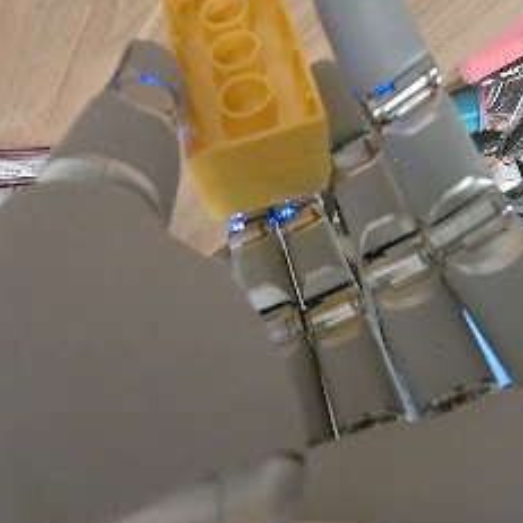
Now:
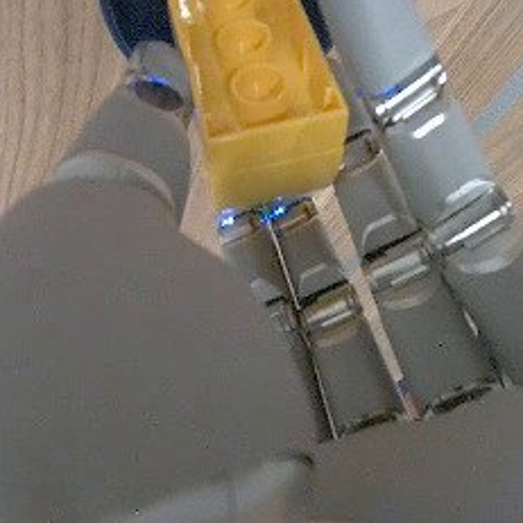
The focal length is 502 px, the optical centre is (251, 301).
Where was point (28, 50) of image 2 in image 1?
out of view
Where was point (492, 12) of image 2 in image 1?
out of view
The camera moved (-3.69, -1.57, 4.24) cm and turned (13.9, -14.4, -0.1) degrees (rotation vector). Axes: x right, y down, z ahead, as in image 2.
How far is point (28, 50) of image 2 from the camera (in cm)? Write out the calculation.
Match in image 1: out of view, so can't triangulate
Depth by eye ≈ 26.8 cm
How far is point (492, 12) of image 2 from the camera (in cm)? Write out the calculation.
Match in image 1: out of view, so can't triangulate
Depth by eye ≈ 29.4 cm
